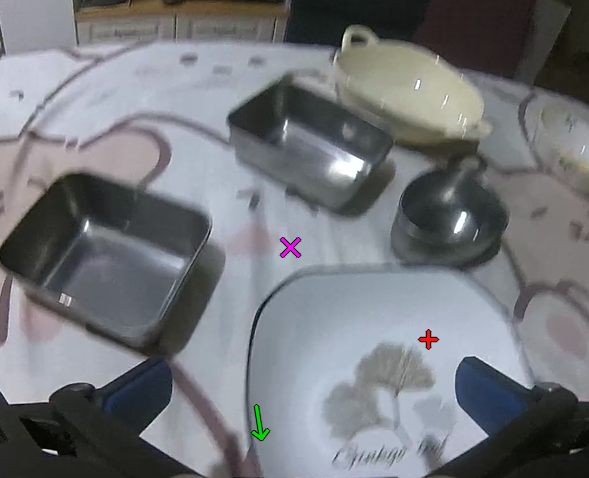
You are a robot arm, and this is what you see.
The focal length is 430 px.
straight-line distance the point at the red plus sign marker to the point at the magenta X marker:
12.8 centimeters
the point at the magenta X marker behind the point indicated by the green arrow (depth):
10.0 centimeters
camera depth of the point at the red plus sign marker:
29.9 centimeters
